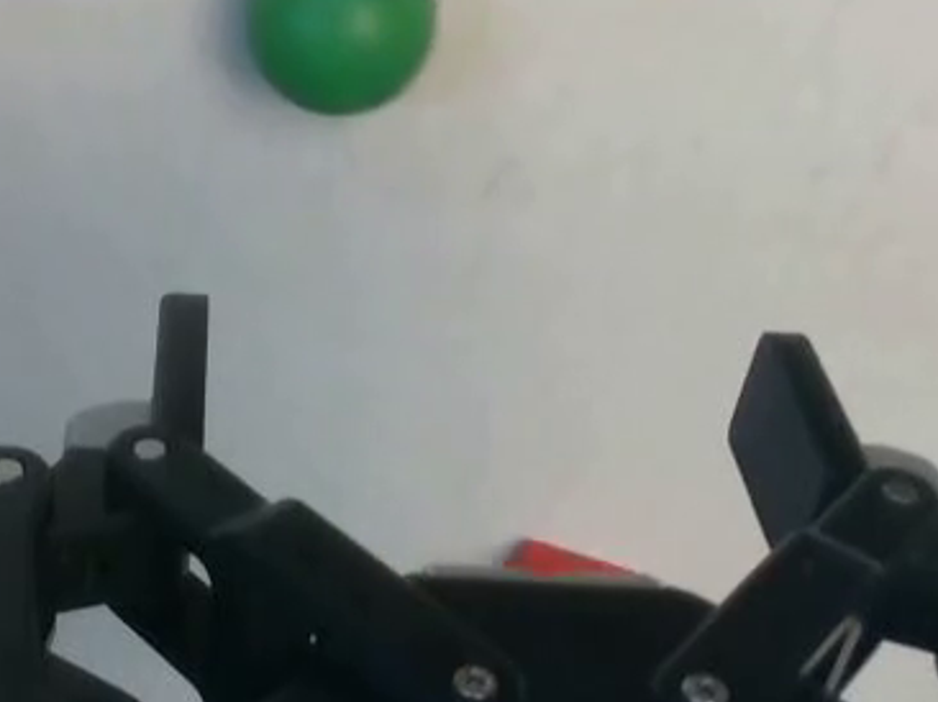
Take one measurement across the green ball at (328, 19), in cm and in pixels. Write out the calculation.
Physical span ~ 4.2 cm
Edge pixels: (247, 19), (434, 19)
Apparent span = 434 - 247 = 187 px
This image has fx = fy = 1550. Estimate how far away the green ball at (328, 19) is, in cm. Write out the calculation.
Depth = focal length * physical span / apparent span = 1550 * 4.2 / 187 = 34.8 cm
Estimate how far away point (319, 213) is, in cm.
41.5
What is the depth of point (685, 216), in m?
0.414
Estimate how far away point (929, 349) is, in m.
0.439
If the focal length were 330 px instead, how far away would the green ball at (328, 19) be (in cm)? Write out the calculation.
Depth = focal length * physical span / apparent span = 330 * 4.2 / 187 = 7.4 cm
